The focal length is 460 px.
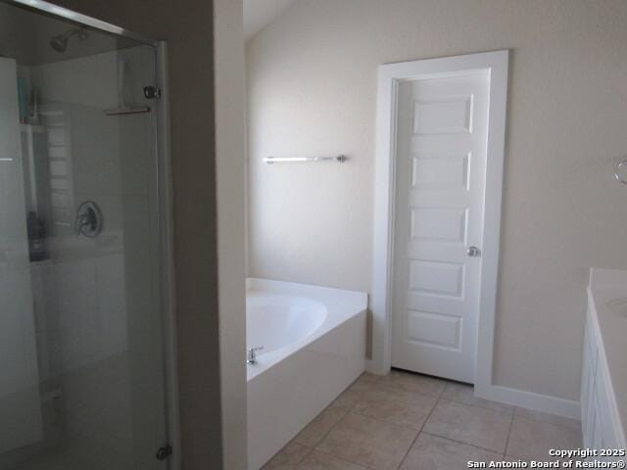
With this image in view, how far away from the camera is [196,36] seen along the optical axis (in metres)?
1.52

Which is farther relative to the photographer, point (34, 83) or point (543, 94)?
point (543, 94)

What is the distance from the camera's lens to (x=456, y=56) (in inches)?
107

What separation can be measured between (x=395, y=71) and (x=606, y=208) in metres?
1.43

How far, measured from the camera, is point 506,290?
272 cm

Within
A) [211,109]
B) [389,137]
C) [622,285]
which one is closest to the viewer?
[211,109]

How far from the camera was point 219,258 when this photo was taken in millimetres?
1565

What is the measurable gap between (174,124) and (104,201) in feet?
1.41

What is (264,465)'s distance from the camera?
85.7 inches

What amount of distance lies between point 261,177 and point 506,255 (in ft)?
5.89

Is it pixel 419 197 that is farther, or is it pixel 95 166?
pixel 419 197

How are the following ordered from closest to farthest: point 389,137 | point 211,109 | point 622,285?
point 211,109 < point 622,285 < point 389,137

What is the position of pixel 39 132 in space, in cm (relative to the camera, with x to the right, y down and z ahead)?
(-100, -37, 168)

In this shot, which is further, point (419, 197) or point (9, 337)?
point (419, 197)

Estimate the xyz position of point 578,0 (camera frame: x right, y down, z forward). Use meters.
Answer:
(1.37, -1.21, 2.39)

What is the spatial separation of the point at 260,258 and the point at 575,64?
2390mm

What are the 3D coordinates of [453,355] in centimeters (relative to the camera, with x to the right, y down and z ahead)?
(91, 79, 303)

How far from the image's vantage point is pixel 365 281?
10.4 feet

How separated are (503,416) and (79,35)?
2.75m

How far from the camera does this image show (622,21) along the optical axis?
2314mm

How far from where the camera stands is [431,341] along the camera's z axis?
10.1ft

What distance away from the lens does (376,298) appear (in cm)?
312

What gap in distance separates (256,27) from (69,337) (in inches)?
96.4
